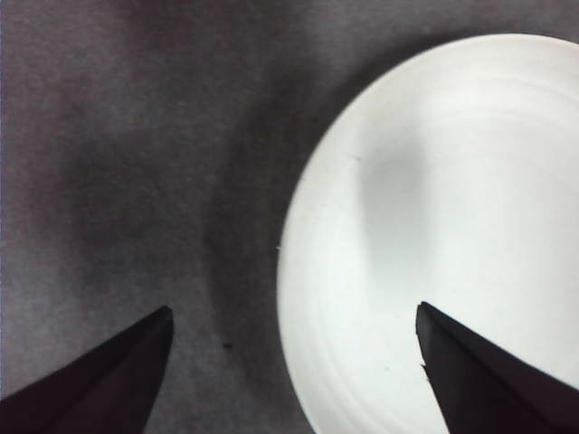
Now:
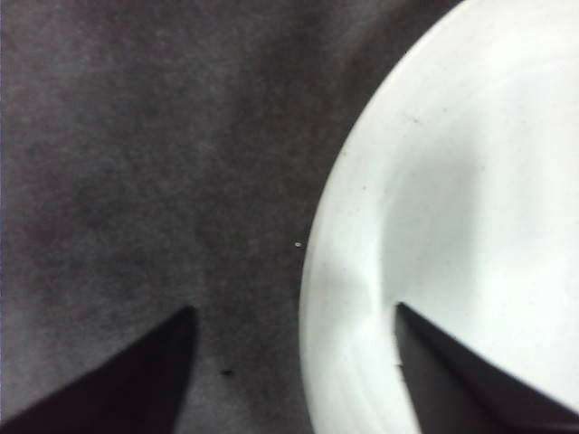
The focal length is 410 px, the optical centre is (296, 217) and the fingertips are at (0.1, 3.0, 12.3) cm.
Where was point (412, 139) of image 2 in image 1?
[355, 172]
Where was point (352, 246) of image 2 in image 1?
[316, 249]
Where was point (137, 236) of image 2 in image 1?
[162, 242]
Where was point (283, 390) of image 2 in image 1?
[270, 360]
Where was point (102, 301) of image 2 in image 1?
[137, 290]
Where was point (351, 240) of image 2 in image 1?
[315, 244]
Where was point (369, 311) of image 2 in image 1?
[333, 297]
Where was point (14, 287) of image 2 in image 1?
[73, 281]
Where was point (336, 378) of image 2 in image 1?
[308, 348]
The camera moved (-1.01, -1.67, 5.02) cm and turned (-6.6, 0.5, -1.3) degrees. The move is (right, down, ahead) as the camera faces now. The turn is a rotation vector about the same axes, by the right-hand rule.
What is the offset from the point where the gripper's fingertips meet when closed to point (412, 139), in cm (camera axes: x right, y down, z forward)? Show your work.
Match in image 1: (355, 172)
Lens distortion: small
Without the rotation = (355, 172) rotated by (6.6, -0.5, 1.3) degrees = (354, 125)
Shift in x = 354 - 412 = -58 px
Pixels from centre = 354 - 296 = 58 px
Depth = (focal length · move right - pixels from centre · move ahead) / shift = (410 · (-1.01) - 58 · 5.02) / (-58) = (-414.1 - 291.16) / (-58) = -705.26 / (-58) = 12.2 cm
Right of the camera = (x - centre x) · depth / focal length = (412 - 296) · 12.2 / 410 = 3.5 cm
Down from the camera = (y - centre y) · depth / focal length = (139 - 217) · 12.2 / 410 = -2.3 cm
Offset = (right, down, depth) - fingertips = (3.5, -2.3, 12.2) - (0.1, 3.0, 12.3) = (3.4, -5.3, -0.1) cm
Between the fingers? no
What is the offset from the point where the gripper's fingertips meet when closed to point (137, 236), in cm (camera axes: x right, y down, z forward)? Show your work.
Match in image 1: (162, 242)
Lens distortion: small
Without the rotation = (162, 242) rotated by (6.6, -0.5, 1.3) degrees = (158, 192)
Shift in y = 192 - 236 = -44 px
Pixels from centre = 192 - 217 = -25 px
Depth = (focal length · move down - pixels from centre · move ahead) / shift = (410 · (-1.67) - (-25) · 5.02) / (-44) = (-684.7 - (-125.5)) / (-44) = -559.2 / (-44) = 12.7 cm
Right of the camera = (x - centre x) · depth / focal length = (137 - 296) · 12.7 / 410 = -4.9 cm
Down from the camera = (y - centre y) · depth / focal length = (236 - 217) · 12.7 / 410 = 0.6 cm
Offset = (right, down, depth) - fingertips = (-4.9, 0.6, 12.7) - (0.1, 3.0, 12.3) = (-5.0, -2.4, 0.4) cm
Between the fingers? no
